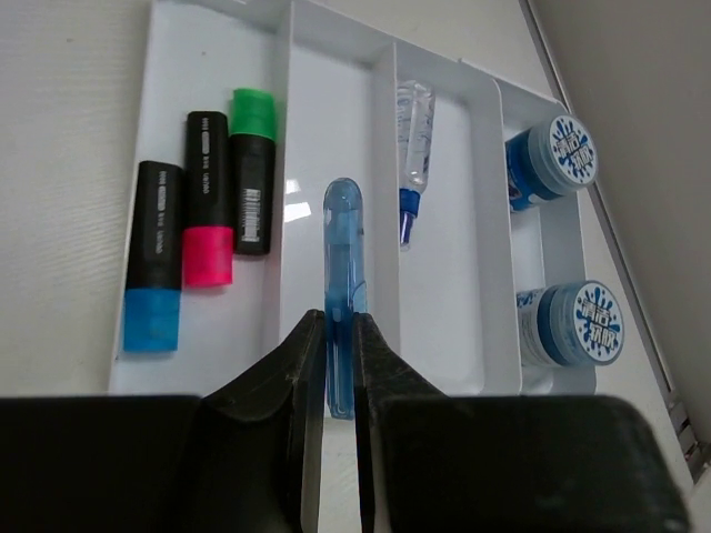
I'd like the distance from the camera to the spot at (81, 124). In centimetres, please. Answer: 23.6 cm
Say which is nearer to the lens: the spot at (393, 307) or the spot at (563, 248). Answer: the spot at (393, 307)
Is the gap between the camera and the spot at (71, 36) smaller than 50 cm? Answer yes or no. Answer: yes
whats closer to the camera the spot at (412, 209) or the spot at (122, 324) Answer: the spot at (122, 324)
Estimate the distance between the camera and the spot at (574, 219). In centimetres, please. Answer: 38.3 cm
